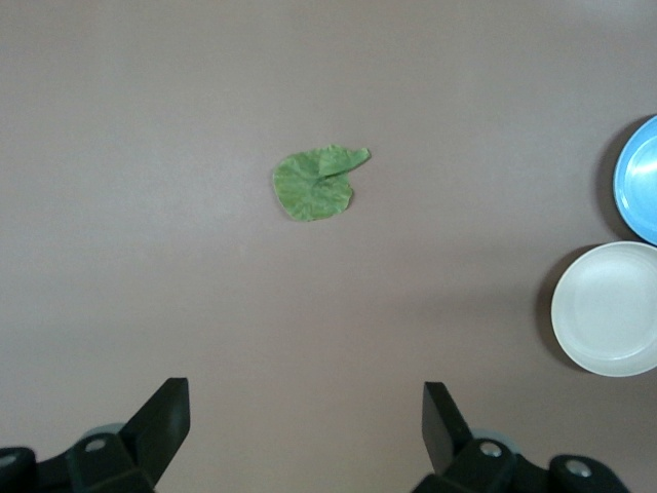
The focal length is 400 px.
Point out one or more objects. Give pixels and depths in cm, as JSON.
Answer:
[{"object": "crinkled green lettuce", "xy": [315, 184], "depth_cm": 59.0}, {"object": "blue plate", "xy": [642, 180], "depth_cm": 56.7}, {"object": "beige plate", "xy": [608, 308], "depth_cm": 58.9}]

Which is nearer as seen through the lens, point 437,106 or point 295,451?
point 437,106

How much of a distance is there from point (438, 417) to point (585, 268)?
0.57m

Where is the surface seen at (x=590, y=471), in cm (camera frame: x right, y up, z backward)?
(6.2, -5.3, -9.5)

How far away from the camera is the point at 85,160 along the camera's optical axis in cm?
59.9

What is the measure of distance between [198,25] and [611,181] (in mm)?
645

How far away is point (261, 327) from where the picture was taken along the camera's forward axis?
2.018ft

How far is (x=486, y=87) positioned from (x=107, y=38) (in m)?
0.56

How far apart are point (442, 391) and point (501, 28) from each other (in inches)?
23.46

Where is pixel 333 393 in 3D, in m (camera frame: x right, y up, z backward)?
(0.002, -0.223, -0.621)

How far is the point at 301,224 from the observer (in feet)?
1.96

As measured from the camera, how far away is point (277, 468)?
63.6 centimetres

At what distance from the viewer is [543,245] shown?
0.59m

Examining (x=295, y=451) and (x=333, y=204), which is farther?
(x=295, y=451)

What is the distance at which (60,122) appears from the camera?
1.953 feet

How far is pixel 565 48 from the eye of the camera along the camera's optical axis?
0.56 meters

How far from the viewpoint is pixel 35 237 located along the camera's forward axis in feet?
2.01

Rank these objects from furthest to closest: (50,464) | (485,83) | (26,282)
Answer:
(26,282) → (485,83) → (50,464)
